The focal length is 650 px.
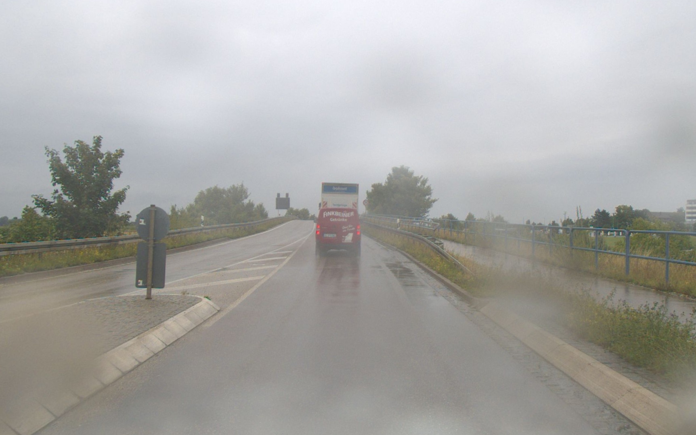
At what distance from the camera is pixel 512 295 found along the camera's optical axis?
12.0 metres

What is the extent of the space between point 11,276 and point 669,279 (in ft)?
52.3

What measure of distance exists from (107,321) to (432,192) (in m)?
67.4

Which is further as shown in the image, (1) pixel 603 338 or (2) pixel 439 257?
(2) pixel 439 257

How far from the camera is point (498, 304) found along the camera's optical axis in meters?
11.4

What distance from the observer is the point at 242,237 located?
43.4 metres

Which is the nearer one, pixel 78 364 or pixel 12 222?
pixel 78 364

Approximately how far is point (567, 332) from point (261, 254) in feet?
67.6

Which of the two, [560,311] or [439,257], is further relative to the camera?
[439,257]

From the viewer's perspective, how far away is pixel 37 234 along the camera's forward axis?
2273cm

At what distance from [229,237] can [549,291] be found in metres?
30.1

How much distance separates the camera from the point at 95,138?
31.7 meters

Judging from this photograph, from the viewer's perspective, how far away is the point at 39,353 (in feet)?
22.2

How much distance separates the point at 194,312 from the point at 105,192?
23.0 m

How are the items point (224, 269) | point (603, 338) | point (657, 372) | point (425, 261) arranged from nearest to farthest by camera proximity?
point (657, 372) < point (603, 338) < point (224, 269) < point (425, 261)

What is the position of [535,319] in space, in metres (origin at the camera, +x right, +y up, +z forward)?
(2.78, -1.44, 9.64)

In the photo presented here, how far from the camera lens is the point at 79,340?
745 cm

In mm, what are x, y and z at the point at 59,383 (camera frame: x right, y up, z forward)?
(-2475, -1354, 5628)

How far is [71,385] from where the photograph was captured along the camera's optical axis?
5.68 meters

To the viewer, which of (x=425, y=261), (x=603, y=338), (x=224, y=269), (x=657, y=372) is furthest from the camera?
(x=425, y=261)

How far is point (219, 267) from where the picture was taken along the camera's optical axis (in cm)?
2162

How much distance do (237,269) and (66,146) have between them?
1581cm

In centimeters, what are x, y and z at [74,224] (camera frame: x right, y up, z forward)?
(-1284, -33, 3092)
